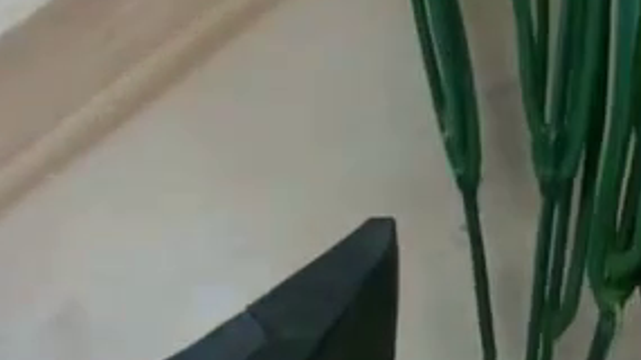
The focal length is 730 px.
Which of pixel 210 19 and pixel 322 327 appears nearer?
pixel 322 327

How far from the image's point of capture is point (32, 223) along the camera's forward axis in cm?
14.0

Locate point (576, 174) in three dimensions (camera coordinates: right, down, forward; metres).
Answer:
(0.041, -0.001, 0.112)

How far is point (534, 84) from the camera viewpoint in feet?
0.368

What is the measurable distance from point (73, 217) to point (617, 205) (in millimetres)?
93

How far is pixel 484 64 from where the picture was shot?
0.116 metres

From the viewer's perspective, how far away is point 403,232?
0.125m

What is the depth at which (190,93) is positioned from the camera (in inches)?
5.05

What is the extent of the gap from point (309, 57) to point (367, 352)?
54mm

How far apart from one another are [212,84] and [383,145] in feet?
0.100

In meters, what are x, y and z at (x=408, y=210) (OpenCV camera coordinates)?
(0.015, 0.005, 0.124)

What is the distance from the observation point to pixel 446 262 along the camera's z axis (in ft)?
0.408

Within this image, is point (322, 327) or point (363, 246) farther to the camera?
point (363, 246)

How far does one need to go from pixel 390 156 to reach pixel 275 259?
2.7cm

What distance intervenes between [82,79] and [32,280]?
0.038 metres

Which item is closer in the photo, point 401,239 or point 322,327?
point 322,327

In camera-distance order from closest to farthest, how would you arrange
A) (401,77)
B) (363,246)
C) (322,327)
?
(322,327)
(363,246)
(401,77)

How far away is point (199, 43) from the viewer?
12.6 cm

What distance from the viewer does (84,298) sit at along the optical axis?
0.464 feet

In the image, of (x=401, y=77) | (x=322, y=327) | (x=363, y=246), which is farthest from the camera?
(x=401, y=77)

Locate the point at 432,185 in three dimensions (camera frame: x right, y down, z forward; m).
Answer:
(0.019, 0.001, 0.122)

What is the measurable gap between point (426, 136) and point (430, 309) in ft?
0.100

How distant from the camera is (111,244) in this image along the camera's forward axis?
0.138 metres
